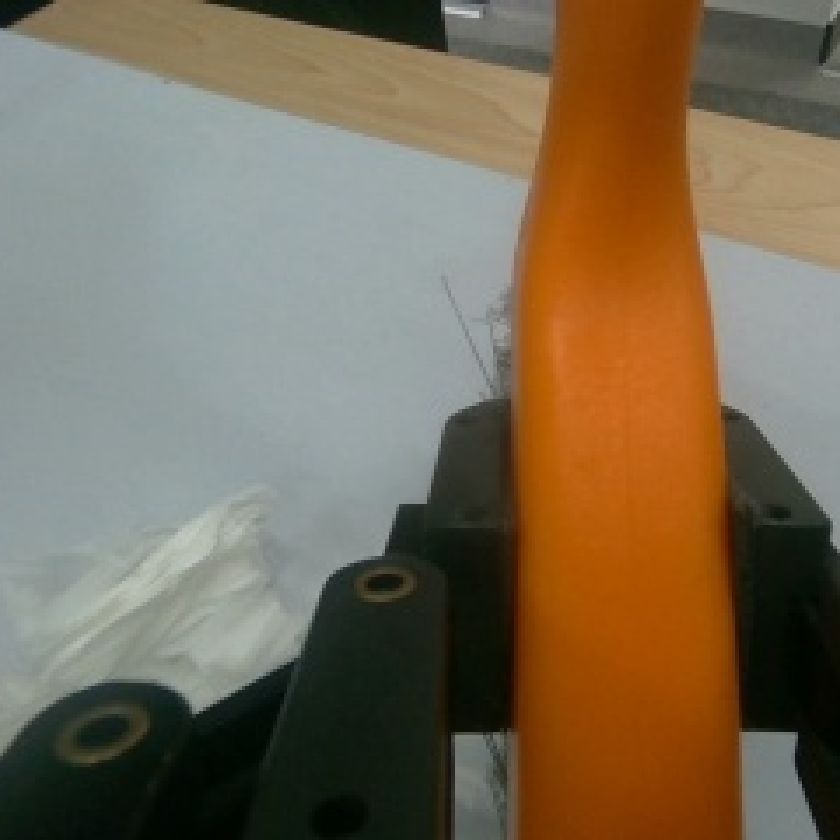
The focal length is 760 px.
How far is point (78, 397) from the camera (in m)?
0.24
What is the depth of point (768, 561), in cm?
7.5
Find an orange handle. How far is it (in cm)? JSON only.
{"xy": [624, 635], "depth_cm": 7.4}
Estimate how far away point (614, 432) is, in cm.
8.3
